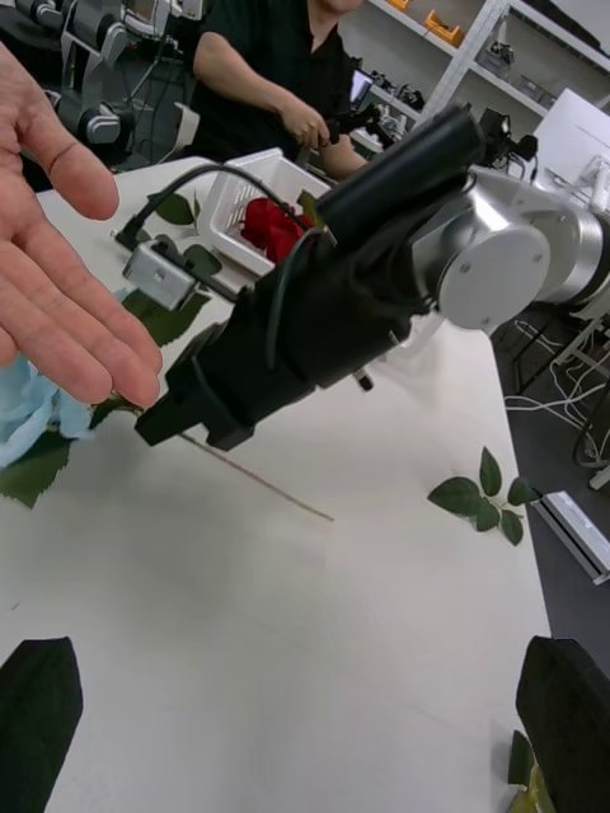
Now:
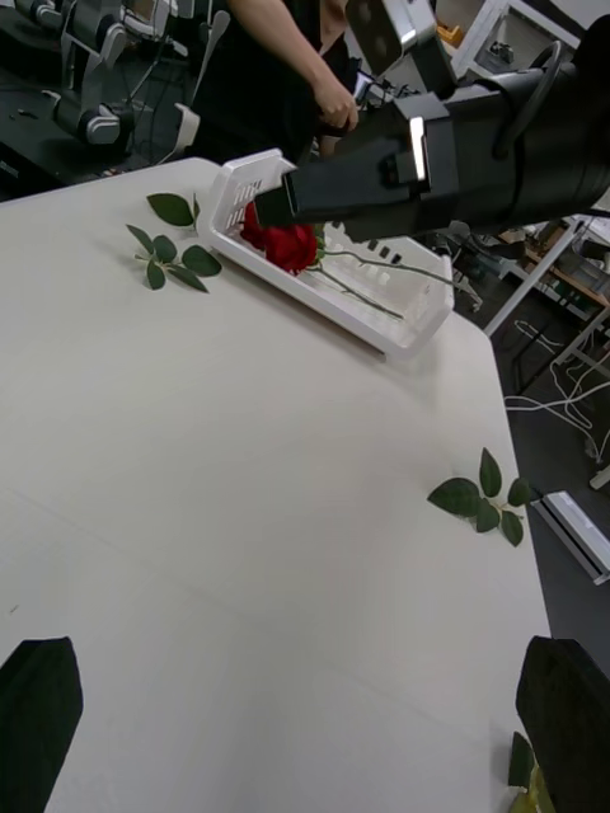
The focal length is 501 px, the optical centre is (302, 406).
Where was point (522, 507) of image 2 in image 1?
[522, 506]
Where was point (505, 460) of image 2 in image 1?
[505, 459]
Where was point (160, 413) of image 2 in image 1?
hidden
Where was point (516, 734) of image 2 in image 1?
[516, 733]
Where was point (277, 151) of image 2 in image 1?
[277, 151]
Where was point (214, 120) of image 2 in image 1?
[213, 118]
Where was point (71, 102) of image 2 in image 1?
[72, 101]
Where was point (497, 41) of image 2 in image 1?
[497, 41]
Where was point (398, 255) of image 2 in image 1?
hidden
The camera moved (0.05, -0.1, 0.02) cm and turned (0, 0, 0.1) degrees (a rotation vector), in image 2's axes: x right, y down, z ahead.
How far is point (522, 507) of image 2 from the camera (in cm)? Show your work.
In image 1: (522, 506)
Lens distortion: small
Corrected for the turn = (522, 506) rotated by (0, 0, -0.1) degrees = (522, 506)
Disparity in y = 506 - 507 = -1 px, too small to triangulate
Depth: about 62.0 cm
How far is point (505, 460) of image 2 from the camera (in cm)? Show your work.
In image 1: (505, 459)
Lens distortion: small
Corrected for the turn = (505, 459) rotated by (0, 0, -0.1) degrees = (505, 459)
Disparity in y = 459 - 460 = -1 px, too small to triangulate
Depth: about 69.3 cm
